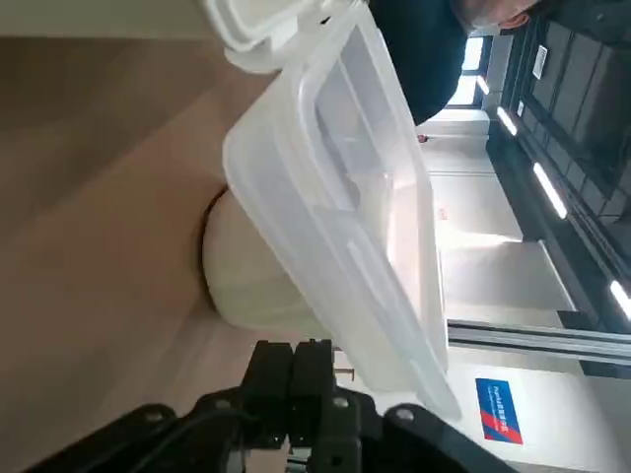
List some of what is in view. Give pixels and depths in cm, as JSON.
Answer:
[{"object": "tilted lid", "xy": [349, 212], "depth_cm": 10.4}]

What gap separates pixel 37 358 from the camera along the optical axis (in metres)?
0.158

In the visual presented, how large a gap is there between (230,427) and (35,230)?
0.406ft

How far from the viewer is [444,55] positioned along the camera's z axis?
0.828m

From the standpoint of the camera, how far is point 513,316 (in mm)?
4421

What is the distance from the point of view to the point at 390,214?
28.1 cm

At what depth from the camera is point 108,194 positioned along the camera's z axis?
194mm

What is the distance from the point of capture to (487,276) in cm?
479.5

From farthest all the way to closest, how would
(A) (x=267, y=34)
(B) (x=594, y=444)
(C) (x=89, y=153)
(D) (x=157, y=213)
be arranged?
(B) (x=594, y=444)
(D) (x=157, y=213)
(C) (x=89, y=153)
(A) (x=267, y=34)

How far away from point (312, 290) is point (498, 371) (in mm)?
3440

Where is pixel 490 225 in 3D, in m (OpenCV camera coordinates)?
(2.404, -0.217, 5.314)

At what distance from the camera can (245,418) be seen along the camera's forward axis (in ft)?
0.334

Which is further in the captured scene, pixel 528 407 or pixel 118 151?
pixel 528 407

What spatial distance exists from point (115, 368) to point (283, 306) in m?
0.115

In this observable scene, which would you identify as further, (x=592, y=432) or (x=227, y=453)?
(x=592, y=432)

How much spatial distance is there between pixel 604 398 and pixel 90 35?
3.768m

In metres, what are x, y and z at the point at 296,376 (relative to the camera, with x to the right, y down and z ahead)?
(-0.007, 0.042, 0.118)

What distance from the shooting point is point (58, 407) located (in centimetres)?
16.9
